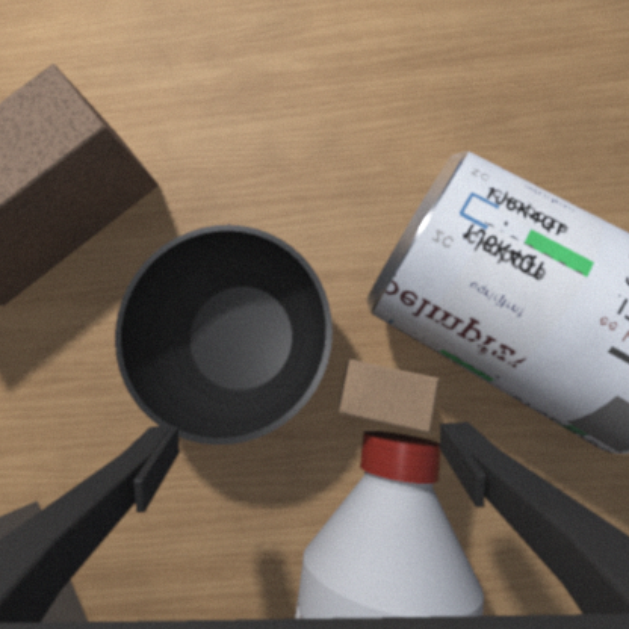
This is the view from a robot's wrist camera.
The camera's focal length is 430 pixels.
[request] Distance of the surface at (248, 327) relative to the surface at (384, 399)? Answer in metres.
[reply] 0.08
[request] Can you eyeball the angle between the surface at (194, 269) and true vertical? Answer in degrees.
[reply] 31
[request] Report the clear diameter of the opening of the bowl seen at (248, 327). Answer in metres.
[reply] 0.08
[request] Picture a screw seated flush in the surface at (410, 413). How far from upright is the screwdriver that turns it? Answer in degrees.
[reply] 0
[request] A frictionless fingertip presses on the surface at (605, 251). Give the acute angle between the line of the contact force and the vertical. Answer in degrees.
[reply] 20
